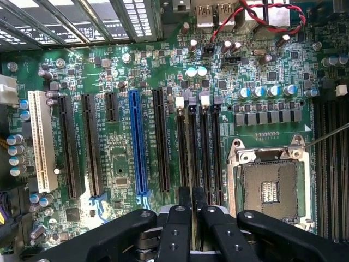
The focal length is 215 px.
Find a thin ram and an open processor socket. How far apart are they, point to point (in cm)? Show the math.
Thin ram: pixel (189, 153), depth ~ 19.3 cm
Open processor socket: pixel (269, 186), depth ~ 19.8 cm
Gap in the image plane ~ 8.1 cm
Depth gap = 19.8 - 19.3 = 0.5 cm
Straight-line distance = sqrt(gap in the image plane**2 + depth gap**2) = sqrt(8.1**2 + 0.5**2) = 8.1 cm
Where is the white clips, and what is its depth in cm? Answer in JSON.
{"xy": [179, 101], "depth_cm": 17.6}
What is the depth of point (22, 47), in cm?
18.2
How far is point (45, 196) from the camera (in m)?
0.19
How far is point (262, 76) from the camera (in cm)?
19.3
